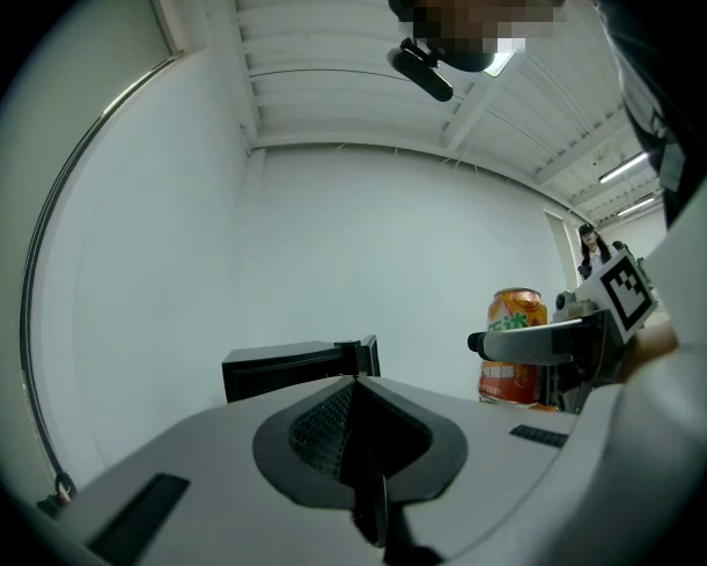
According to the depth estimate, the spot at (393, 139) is 4.5 feet from the camera.
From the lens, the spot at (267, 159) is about 4.4 feet away.
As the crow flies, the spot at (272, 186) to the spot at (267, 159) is 1.2 feet.
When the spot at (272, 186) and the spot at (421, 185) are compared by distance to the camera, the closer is the spot at (272, 186).
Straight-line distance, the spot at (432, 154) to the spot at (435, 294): 5.2 feet.
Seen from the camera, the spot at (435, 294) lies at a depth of 4.3 feet.
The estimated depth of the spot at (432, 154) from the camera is 5.3 feet.
